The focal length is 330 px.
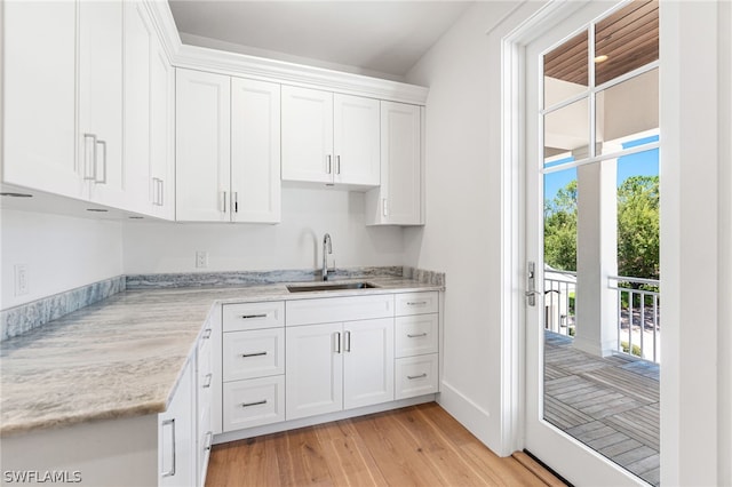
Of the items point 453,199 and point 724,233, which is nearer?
point 724,233

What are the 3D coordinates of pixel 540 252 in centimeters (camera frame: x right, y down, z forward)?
(97, 5, 184)

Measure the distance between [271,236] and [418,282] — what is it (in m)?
1.25

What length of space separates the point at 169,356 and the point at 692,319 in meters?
1.66

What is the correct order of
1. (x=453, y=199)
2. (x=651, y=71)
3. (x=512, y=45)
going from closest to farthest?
(x=651, y=71)
(x=512, y=45)
(x=453, y=199)

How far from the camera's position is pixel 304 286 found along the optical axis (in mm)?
2543

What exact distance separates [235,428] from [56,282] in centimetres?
122

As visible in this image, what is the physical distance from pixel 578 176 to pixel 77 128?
2002 mm

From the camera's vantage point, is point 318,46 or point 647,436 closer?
point 647,436

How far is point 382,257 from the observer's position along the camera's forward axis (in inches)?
118

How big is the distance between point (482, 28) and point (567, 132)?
2.93 feet

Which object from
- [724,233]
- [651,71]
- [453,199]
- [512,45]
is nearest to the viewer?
[724,233]

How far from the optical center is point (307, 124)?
2418 millimetres

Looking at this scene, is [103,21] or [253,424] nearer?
[103,21]

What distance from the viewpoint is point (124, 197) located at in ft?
4.23

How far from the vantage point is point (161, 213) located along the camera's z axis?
1.87 meters

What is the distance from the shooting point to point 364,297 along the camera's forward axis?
2283 mm

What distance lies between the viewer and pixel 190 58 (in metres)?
2.12

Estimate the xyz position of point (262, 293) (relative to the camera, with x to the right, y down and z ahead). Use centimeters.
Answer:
(-68, 33, 217)

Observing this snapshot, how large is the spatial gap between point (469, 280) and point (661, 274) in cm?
107

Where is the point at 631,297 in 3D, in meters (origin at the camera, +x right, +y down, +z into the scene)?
(1.13, 0.23, 1.41)

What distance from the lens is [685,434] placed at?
108cm

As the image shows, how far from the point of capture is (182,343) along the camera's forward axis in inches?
44.9
